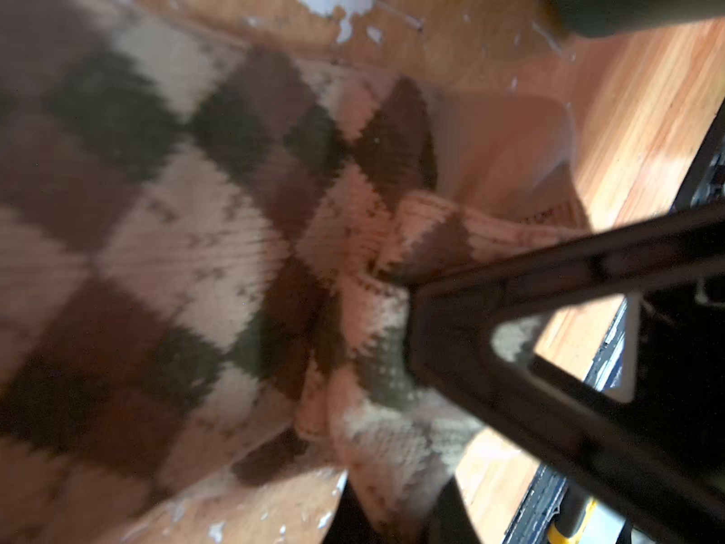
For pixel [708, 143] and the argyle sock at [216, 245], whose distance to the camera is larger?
pixel [708, 143]
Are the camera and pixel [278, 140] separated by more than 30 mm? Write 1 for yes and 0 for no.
1
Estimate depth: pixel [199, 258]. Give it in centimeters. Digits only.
6.6
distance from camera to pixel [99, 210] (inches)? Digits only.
2.2
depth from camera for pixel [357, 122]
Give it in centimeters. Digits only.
7.2
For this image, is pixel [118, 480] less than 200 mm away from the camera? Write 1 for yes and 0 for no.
1
